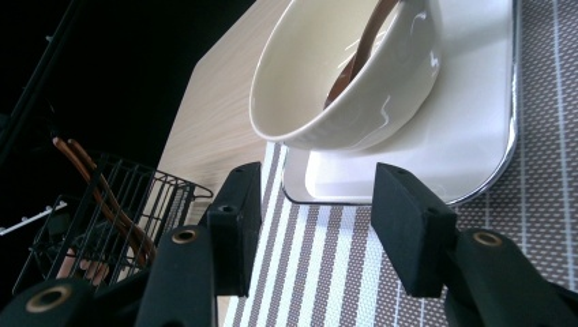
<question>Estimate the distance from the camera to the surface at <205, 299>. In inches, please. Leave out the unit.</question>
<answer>2.0</answer>
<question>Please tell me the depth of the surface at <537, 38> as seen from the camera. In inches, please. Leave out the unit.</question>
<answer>5.3</answer>
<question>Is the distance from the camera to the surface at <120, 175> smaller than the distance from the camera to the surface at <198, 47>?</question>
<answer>Yes</answer>
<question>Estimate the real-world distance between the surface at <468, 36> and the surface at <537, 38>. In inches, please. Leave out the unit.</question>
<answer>1.3</answer>
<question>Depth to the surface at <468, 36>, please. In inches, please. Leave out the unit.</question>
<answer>6.3</answer>
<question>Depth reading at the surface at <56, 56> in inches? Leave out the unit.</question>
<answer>41.2</answer>
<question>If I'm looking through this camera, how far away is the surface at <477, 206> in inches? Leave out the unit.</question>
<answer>5.1</answer>
